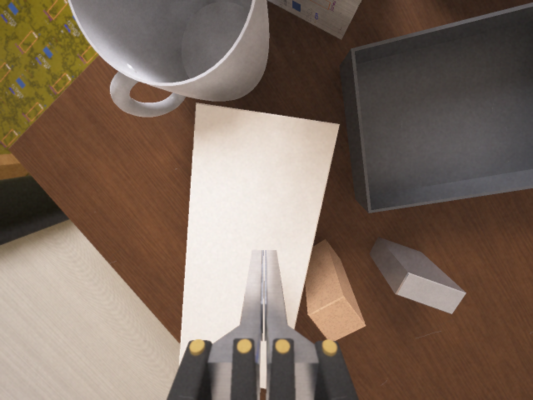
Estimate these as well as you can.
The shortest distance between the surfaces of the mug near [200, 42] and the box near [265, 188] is 0.2 in.
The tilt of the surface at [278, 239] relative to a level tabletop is 0 deg.
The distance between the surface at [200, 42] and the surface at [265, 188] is 6.1 in.
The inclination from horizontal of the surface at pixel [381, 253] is 90 deg.
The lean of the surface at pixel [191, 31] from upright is 90 deg.
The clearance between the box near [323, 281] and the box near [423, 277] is 1.1 in.
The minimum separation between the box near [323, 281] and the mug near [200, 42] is 6.0 in.
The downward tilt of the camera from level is 74 deg.
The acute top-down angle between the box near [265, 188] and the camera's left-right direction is 81 deg.
